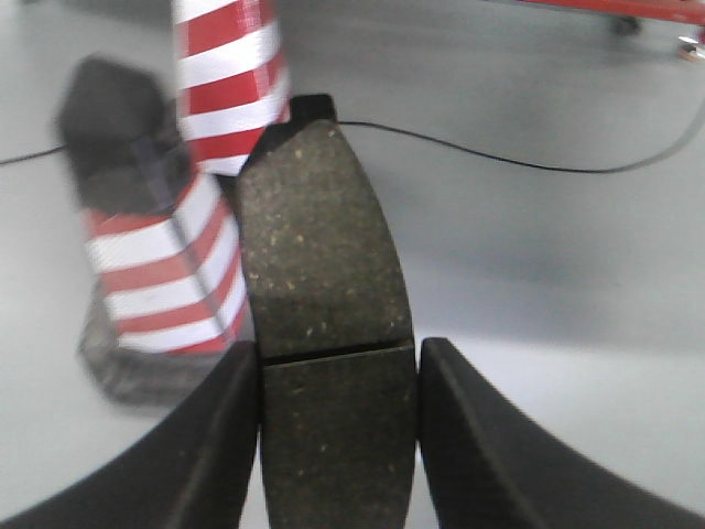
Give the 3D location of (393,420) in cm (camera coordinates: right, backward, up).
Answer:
(1.4, -14.2, -4.7)

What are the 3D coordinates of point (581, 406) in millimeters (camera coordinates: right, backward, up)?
(445, -1012, -307)

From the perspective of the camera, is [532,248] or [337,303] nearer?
[337,303]

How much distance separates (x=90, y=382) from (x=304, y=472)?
958 millimetres

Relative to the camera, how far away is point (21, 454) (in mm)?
926

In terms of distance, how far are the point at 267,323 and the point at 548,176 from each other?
57.64 inches

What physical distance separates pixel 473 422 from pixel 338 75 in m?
1.742

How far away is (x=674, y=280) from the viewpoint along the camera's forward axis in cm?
124.6

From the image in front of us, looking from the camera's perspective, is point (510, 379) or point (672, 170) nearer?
point (510, 379)

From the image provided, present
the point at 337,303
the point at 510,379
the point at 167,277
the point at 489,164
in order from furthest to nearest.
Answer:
the point at 489,164 > the point at 510,379 > the point at 167,277 > the point at 337,303

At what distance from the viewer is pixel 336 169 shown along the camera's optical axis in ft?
0.514

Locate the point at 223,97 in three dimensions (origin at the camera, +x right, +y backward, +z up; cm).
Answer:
(-22.5, -105.0, 27.5)

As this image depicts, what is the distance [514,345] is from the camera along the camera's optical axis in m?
1.088

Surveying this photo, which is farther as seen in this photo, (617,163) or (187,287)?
(617,163)

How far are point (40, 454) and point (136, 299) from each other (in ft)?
1.178

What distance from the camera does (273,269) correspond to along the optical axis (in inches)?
5.76

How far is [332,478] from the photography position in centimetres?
14.4

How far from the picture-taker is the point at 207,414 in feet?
0.280

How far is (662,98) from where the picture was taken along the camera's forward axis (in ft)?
5.734

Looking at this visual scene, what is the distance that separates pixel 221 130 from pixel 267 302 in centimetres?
100.2

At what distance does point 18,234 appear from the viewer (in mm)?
1250

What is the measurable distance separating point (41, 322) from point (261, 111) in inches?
23.66

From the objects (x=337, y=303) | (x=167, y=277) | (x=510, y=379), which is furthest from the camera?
(x=510, y=379)
